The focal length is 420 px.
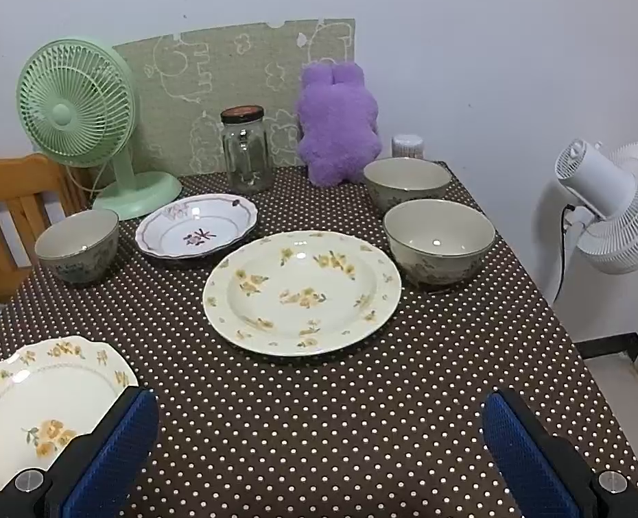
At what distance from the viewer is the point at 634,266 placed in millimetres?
628

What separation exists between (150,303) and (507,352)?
15.63 inches

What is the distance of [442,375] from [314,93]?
0.509 metres

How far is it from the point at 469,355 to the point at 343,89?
0.490m

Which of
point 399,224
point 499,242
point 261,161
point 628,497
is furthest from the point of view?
point 261,161

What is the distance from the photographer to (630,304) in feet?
3.594

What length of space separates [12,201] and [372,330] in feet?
2.810

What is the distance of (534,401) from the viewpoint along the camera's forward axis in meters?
0.329

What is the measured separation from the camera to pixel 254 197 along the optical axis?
69.3 cm

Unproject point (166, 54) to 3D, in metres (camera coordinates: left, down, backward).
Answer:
(0.276, -0.374, -0.671)

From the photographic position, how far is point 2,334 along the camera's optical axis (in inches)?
16.74

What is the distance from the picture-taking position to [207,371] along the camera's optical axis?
0.383m

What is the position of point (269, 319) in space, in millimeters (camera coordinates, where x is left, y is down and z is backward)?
(50, 62, -431)

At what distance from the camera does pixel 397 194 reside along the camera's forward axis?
540 mm

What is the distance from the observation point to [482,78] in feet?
2.369

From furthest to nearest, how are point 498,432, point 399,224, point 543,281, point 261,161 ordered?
1. point 543,281
2. point 261,161
3. point 399,224
4. point 498,432

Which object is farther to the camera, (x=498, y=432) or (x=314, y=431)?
(x=314, y=431)

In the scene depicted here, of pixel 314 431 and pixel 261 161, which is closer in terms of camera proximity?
pixel 314 431

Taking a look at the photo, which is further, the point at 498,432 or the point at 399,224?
the point at 399,224

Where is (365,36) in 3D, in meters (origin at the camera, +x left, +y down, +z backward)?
(-0.083, -0.398, -0.679)

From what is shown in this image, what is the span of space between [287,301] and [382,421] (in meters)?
0.177

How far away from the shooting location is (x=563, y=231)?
741mm

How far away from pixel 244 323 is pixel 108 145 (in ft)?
1.264
